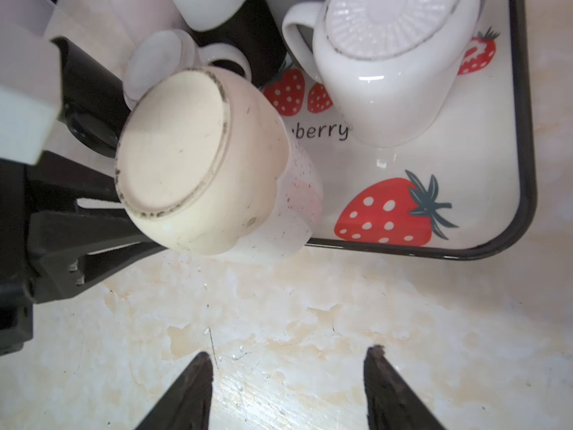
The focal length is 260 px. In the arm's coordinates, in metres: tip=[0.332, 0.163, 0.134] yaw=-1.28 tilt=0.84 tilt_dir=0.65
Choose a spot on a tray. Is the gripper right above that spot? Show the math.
Tray: at (524, 198)
Where the gripper would land: (339, 331)
Offset right in the image ≈ 0.126 m
Offset up in the image ≈ 0.079 m
Image right, in the arm's axes = (cos(yaw), sin(yaw)) = (cos(-1.28), sin(-1.28)) = (0.287, -0.958)
Image up, in the arm's axes = (-sin(yaw), cos(yaw)) = (0.958, 0.287)
Move = offset right × image right + offset up × image up = 0.126 × (0.287, -0.958) + 0.079 × (0.958, 0.287) = (0.112, -0.098) m
New position = tip + move = (0.332, 0.163) + (0.112, -0.098) = (0.444, 0.065) m
Length of the move = √(0.112² + (-0.098)²) = 0.149 m
Lined up (within 0.02 m)? 0.149 ≥ 0.02, so no
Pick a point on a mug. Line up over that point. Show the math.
Mug: at (188, 158)
Where the gripper would land: (339, 331)
Offset right in the image ≈ -0.036 m
Offset up in the image ≈ 0.075 m
Image right, in the arm's axes = (cos(yaw), sin(yaw)) = (cos(-1.28), sin(-1.28)) = (0.287, -0.958)
Image up, in the arm's axes = (-sin(yaw), cos(yaw)) = (0.958, 0.287)
Move = offset right × image right + offset up × image up = -0.036 × (0.287, -0.958) + 0.075 × (0.958, 0.287) = (0.062, 0.056) m
New position = tip + move = (0.332, 0.163) + (0.062, 0.056) = (0.394, 0.219) m
Length of the move = √(0.062² + 0.056²) = 0.084 m
Lined up before the move (within 0.02 m)? 0.084 ≥ 0.02, so no
